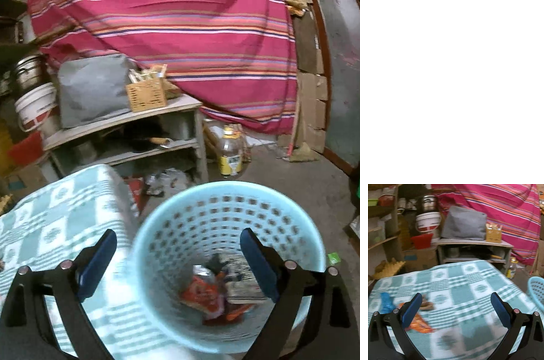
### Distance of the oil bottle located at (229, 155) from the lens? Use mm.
It's 993 mm away.

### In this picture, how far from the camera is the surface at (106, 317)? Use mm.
Somewhere near 137 mm.

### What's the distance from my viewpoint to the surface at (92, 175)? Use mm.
The camera is 413 mm from the surface at (92, 175).

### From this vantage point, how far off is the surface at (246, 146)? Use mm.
I'd estimate 1225 mm.

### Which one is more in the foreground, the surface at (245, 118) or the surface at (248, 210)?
The surface at (248, 210) sits closer.

